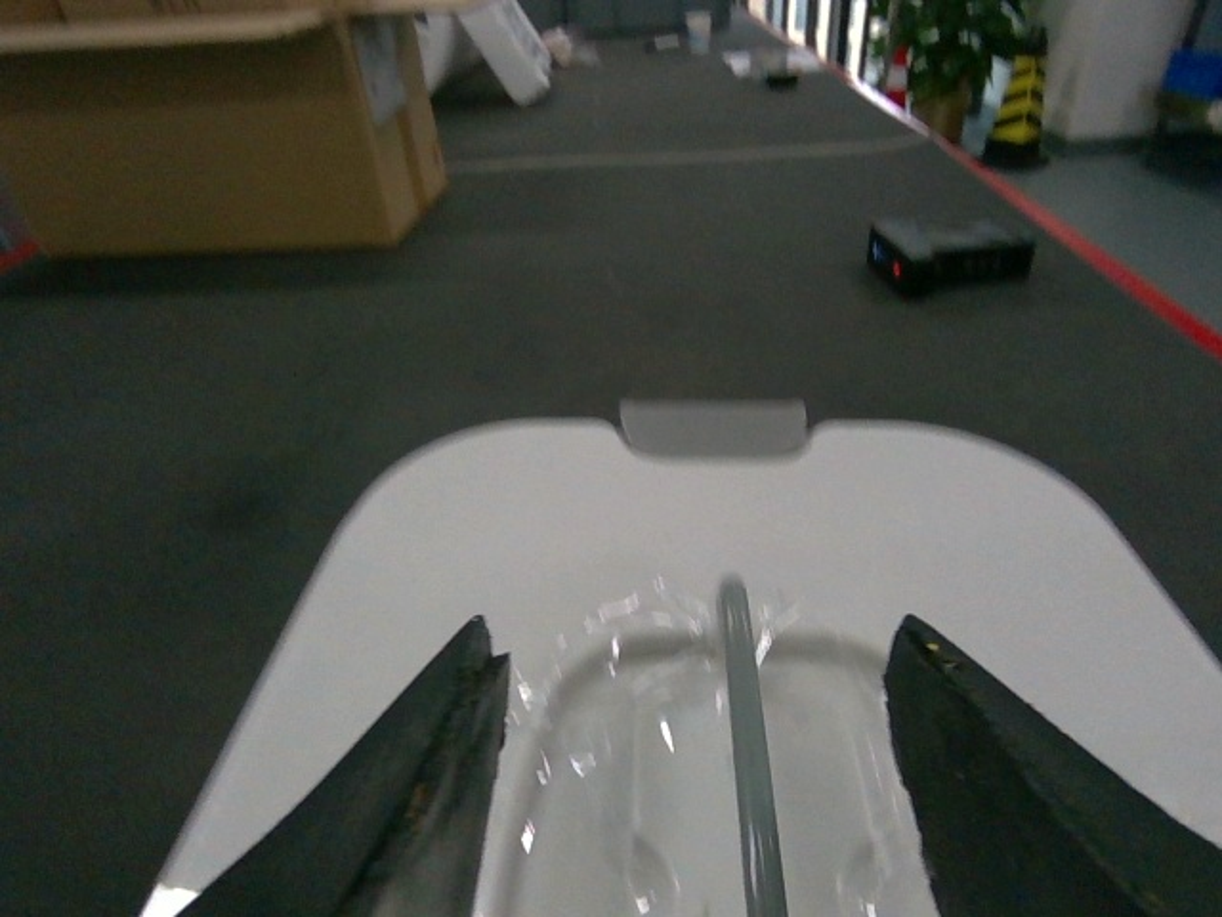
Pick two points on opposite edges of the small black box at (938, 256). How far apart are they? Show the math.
Physical span ≈ 15.4 cm
Opposite edges: (867, 256), (1032, 256)
Span in pixels = 1032 - 867 = 165 px
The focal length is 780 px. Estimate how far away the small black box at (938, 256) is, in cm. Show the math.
Distance from the camera = focal length · physical span / span in pixels = 780 · 15.4 / 165 = 72.8 cm
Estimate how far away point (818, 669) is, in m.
0.21
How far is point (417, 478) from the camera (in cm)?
23.6
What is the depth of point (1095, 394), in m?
0.58
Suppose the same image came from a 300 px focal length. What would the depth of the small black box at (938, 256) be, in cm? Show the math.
Distance from the camera = focal length · physical span / span in pixels = 300 · 15.4 / 165 = 28.0 cm
